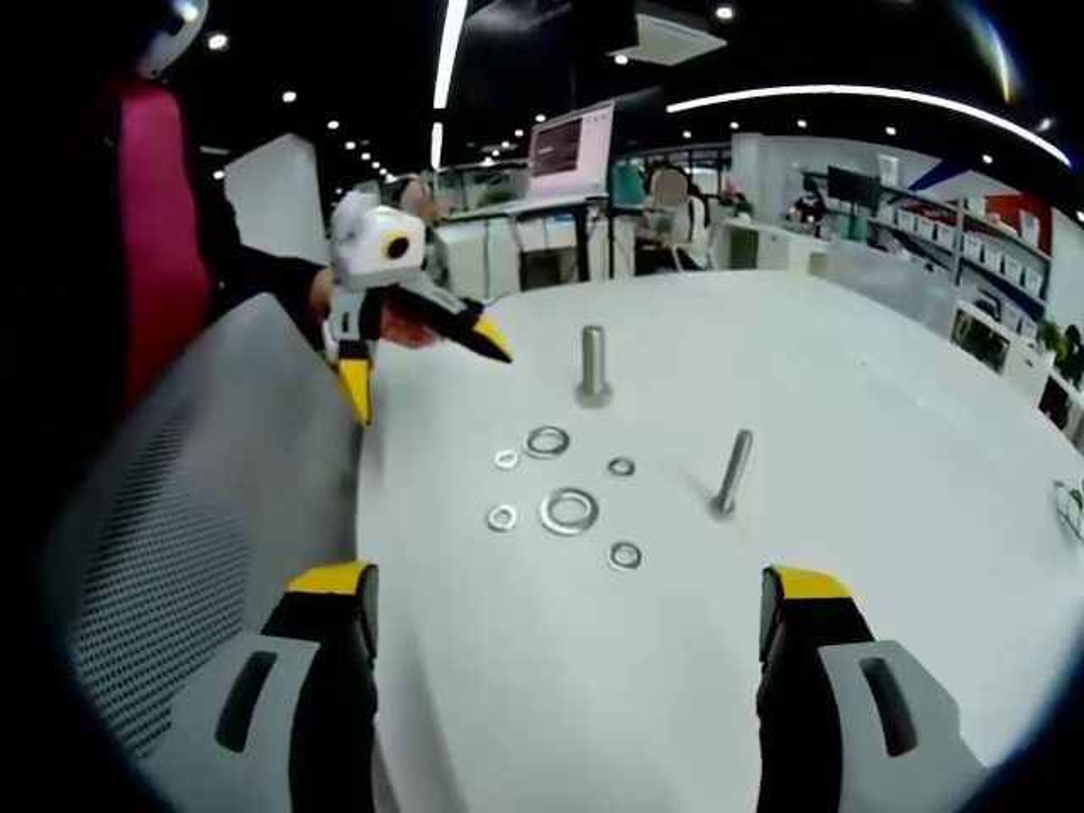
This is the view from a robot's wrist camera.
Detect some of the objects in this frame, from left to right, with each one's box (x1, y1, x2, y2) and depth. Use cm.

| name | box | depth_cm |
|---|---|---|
| white desk | [437, 202, 635, 300] | 204.3 |
| metal washer | [486, 505, 518, 532] | 21.7 |
| metal washer | [495, 449, 520, 471] | 26.4 |
| metal washer | [523, 425, 571, 459] | 27.8 |
| computer monitor | [527, 102, 615, 200] | 72.9 |
| metal washer | [540, 488, 600, 537] | 23.1 |
| silver metal bolt | [576, 325, 613, 408] | 30.6 |
| metal washer | [606, 457, 635, 478] | 24.9 |
| metal washer | [608, 542, 642, 571] | 18.8 |
| silver metal bolt | [711, 430, 754, 517] | 20.1 |
| white desk | [715, 218, 828, 274] | 307.9 |

